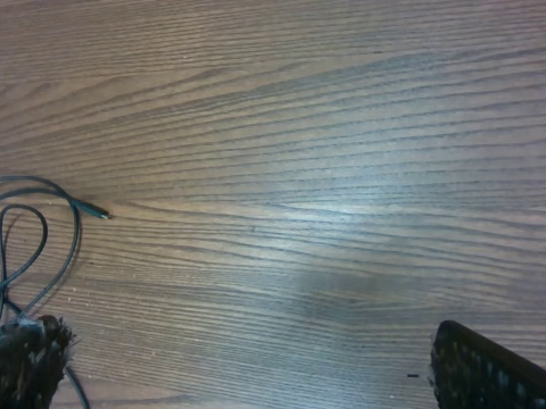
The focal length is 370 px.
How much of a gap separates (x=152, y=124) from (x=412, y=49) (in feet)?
0.748

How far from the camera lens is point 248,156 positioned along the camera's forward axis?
0.312 metres

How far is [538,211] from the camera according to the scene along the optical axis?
0.266 m

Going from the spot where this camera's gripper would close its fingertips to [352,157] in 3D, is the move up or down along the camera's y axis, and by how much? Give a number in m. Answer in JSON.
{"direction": "up", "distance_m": 0.072}

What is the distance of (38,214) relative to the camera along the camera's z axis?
352 millimetres

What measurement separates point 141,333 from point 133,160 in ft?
0.510

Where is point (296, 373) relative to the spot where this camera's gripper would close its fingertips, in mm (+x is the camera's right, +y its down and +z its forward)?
(23, 98, 196)

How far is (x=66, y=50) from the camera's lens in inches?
14.21

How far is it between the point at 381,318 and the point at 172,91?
0.261 metres

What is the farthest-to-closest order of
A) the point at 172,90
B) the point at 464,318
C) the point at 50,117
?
the point at 50,117 → the point at 172,90 → the point at 464,318

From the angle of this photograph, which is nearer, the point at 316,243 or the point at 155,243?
the point at 316,243

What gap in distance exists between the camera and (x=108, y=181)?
33.9 centimetres

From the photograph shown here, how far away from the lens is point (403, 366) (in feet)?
0.905

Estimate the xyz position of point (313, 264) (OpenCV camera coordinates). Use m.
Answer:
(0.032, 0.047, 0.294)

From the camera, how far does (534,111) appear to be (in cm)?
27.1

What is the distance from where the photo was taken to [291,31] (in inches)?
12.33

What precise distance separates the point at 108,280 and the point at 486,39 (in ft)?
1.209

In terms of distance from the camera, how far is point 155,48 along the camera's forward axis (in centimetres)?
34.0

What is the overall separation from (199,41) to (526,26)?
25.8 centimetres

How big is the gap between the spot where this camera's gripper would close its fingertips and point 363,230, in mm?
208

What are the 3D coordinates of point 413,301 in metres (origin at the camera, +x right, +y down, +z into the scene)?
(0.103, 0.072, 0.278)

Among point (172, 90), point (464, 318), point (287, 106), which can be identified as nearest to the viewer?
point (464, 318)

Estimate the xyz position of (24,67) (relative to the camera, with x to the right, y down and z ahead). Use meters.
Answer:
(-0.261, -0.144, 0.371)

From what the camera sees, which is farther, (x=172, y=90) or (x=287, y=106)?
(x=172, y=90)

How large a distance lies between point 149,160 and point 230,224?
97 millimetres

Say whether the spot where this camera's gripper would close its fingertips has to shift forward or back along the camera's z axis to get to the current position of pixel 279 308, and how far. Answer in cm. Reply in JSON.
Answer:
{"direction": "forward", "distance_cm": 20.2}

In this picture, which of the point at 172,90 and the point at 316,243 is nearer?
the point at 316,243
